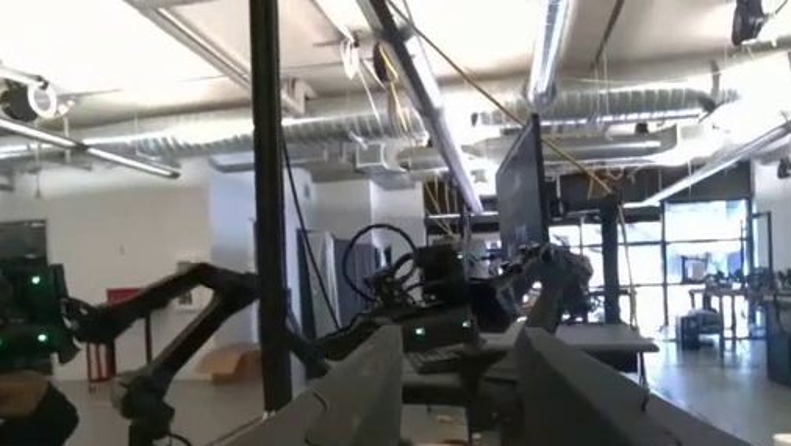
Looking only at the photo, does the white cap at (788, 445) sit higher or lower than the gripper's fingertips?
Lower

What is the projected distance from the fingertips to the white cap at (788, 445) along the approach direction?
0.242 metres

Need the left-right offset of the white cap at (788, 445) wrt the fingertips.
Right: 0.289 metres

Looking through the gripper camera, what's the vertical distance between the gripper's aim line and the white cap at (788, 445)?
Down: 0.210 metres

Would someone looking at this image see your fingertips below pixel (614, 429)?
No

